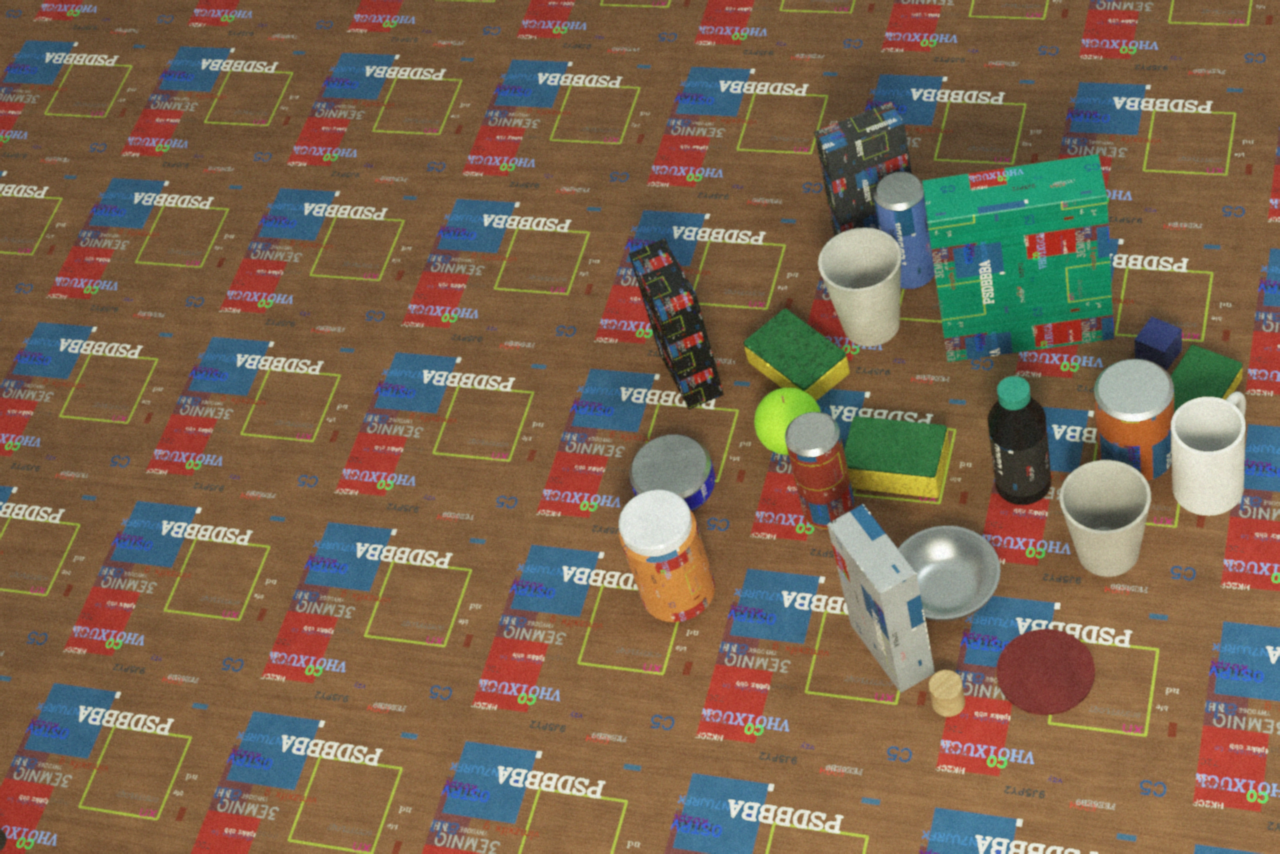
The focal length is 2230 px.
Camera-to-box located at (676,323) range? Answer in a sentence. Answer: The distance between the lens and the box located at (676,323) is 2.24 m.
what depth is the can located at (906,225) at
Answer in a sentence. Answer: The can located at (906,225) lies at roughly 2.30 m from the camera.
what's the real distance the can located at (906,225) to the box located at (676,323)
Answer in a sentence. Answer: The 3D distance between the can located at (906,225) and the box located at (676,323) comes to 0.27 m.
please estimate depth for the spot at pixel (1163,207)
Tell me briefly. Answer: The spot at pixel (1163,207) sits 2.38 m from the camera.
Looking at this photo, what's the depth of the spot at pixel (1058,75)? Answer in a sentence. Answer: The camera sees the spot at pixel (1058,75) at a depth of 2.53 m.
Is it the spot at pixel (849,481) or the spot at pixel (928,57) that's farther from the camera? Answer in a sentence. Answer: Comparing the spot at pixel (849,481) with the spot at pixel (928,57), the object at greater depth is the spot at pixel (928,57).
